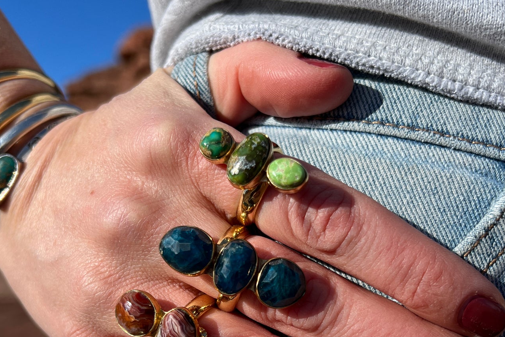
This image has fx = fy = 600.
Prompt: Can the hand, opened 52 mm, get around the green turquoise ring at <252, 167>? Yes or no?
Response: yes

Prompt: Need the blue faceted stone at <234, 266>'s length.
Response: ~14 mm

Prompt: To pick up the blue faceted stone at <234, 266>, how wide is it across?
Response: ~10 mm

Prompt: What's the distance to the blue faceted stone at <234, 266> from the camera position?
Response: ~149 mm

